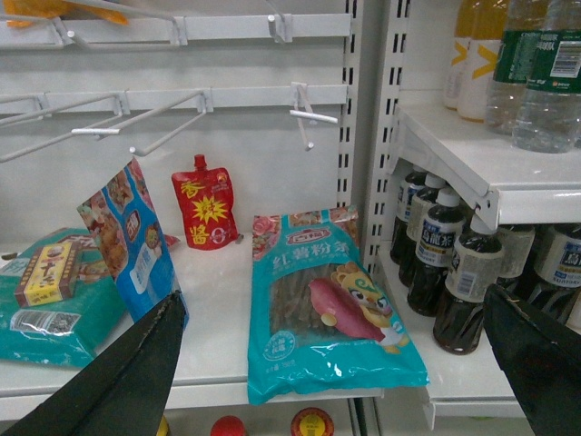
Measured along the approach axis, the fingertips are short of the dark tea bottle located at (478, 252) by 29 centimeters.
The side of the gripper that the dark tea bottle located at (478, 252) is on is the right.
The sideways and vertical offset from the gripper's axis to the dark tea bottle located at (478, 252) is 22 centimeters to the right and 18 centimeters down.
